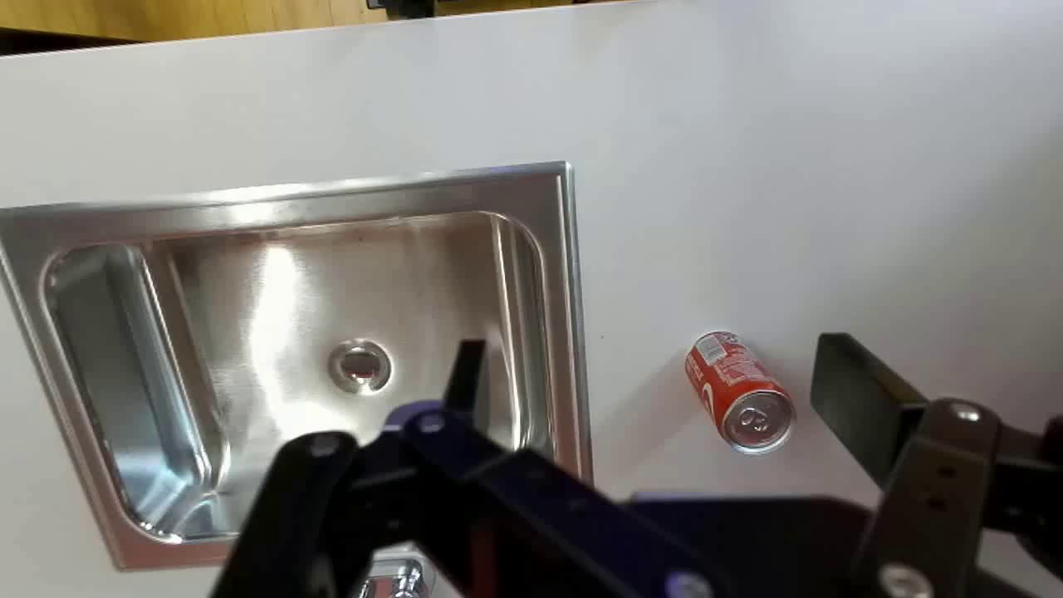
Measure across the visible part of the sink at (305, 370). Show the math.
True size ≈ 48.2 cm
Edges: (44, 392), (583, 347)
Size in the image = √((583 - 44)² + (392 - 347)²) = 541 px
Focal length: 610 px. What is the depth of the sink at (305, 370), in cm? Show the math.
Distance from the camera = focal length × true size / size in the image = 610 × 48.2 / 541 = 54.3 cm
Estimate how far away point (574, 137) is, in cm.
47.4
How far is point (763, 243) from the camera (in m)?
0.504
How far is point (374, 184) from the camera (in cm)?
48.6
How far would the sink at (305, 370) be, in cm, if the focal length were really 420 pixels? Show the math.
Distance from the camera = focal length × true size / size in the image = 420 × 48.2 / 541 = 37.4 cm
